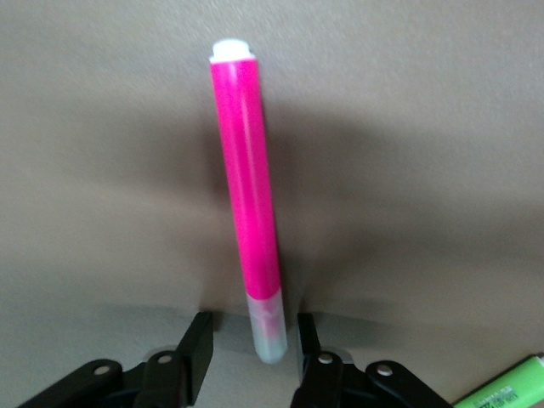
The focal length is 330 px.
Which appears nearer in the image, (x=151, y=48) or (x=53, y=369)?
(x=151, y=48)

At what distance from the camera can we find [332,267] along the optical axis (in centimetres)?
14.5

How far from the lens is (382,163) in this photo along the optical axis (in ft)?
0.422

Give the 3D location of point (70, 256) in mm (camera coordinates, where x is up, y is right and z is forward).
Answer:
(-21, -88, 141)

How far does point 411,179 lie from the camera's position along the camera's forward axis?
131 millimetres

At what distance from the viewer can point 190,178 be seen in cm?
13.0

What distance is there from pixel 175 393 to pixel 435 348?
13.2cm

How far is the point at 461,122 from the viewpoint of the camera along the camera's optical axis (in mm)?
123

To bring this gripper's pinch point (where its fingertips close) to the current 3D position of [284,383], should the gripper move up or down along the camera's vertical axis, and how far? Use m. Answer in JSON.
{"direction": "down", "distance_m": 0.030}

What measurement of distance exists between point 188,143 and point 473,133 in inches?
4.28

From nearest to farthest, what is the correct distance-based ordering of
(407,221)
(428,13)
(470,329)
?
(428,13) < (407,221) < (470,329)

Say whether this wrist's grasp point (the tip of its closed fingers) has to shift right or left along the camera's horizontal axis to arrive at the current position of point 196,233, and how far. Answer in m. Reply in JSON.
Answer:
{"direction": "left", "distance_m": 0.022}

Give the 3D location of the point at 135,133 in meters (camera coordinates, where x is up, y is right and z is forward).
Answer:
(0.028, -0.052, 0.123)

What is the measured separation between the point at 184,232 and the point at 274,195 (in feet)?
0.134

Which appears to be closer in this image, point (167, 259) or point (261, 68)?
point (261, 68)

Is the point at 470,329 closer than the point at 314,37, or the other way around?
the point at 314,37

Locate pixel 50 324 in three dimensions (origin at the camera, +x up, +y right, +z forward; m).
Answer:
(-0.055, -0.106, 0.154)

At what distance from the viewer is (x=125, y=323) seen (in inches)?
6.09

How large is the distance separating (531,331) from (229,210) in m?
0.159

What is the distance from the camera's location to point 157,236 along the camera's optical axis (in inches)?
5.45

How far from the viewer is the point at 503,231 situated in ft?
0.461

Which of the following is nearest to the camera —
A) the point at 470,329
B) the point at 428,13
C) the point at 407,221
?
the point at 428,13

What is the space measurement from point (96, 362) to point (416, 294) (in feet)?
0.435

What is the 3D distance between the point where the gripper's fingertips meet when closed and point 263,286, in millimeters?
42

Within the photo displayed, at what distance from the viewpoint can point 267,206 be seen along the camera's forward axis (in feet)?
0.416

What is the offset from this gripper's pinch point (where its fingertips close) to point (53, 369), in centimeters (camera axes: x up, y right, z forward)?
(-1.9, -10.1, 0.0)

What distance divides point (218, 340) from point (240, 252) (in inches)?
2.15
